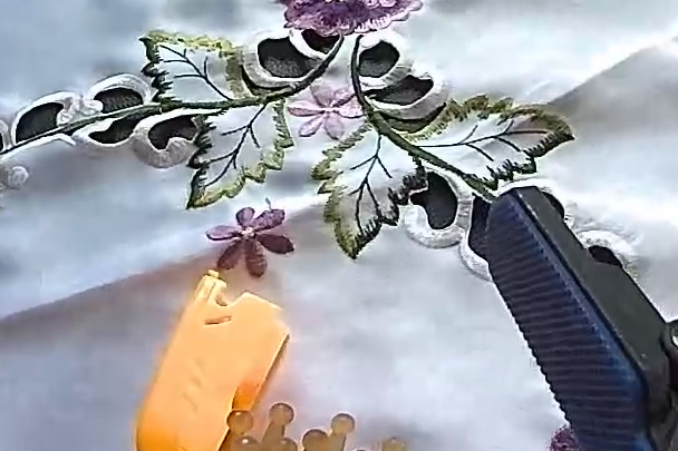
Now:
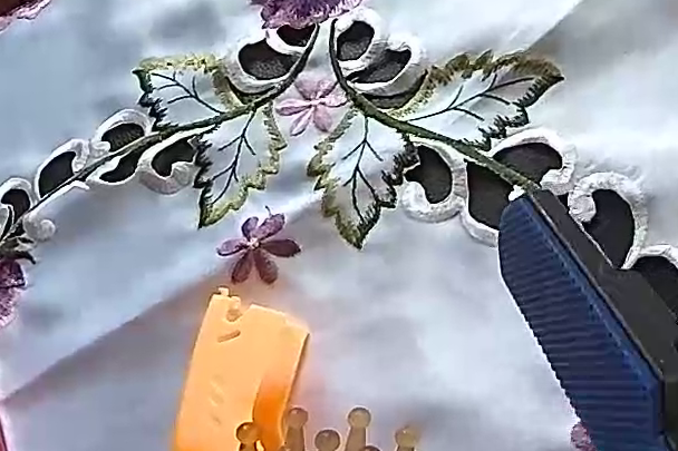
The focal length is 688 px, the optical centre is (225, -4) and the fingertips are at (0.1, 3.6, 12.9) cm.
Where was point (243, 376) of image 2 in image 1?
[226, 364]
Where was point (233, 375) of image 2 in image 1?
[216, 362]
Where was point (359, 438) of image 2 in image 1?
[340, 443]
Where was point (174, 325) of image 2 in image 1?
[148, 301]
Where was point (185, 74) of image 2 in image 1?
[197, 53]
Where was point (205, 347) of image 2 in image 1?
[190, 328]
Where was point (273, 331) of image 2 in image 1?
[263, 324]
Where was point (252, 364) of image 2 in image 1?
[237, 354]
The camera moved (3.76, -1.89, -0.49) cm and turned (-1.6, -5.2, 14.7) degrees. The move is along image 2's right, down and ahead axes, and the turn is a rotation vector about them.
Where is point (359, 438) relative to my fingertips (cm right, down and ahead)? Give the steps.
Match in image 1: (340, 443)
Lens distortion: too large to triangulate
Estimated depth ≈ 16.2 cm
Right of the camera ≈ 3.8 cm
Down from the camera ≈ 12.5 cm
From the fingertips = (right, down, depth) − fingertips = (3.8, 12.5, 16.2) − (0.1, 3.6, 12.9) = (3.7, 8.9, 3.3) cm
Is that point where the fingertips would close? no
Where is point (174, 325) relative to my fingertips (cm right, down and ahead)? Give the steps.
Match in image 1: (148, 301)
Lens distortion: noticeable, but triangulation still works here
Without the rotation = (148, 301) rotated by (1.6, 5.2, -14.7) degrees = (287, 280)
Shift in x = 287 − 174 = 113 px
Pixels from centre = 287 − 225 = 62 px
Depth = (focal length × move right − pixels from centre × move ahead) ÷ shift = (688 × 3.76 − 62 × (-0.49)) ÷ 113 = (2586.88 − (-30.38)) ÷ 113 = 2617.26 ÷ 113 = 23.2 cm
Right of the camera ≈ -1.9 cm
Down from the camera ≈ 12.1 cm
From the fingertips = (right, down, depth) − fingertips = (-1.9, 12.1, 23.2) − (0.1, 3.6, 12.9) = (-2.0, 8.5, 10.3) cm
Is that point where the fingertips would close? no
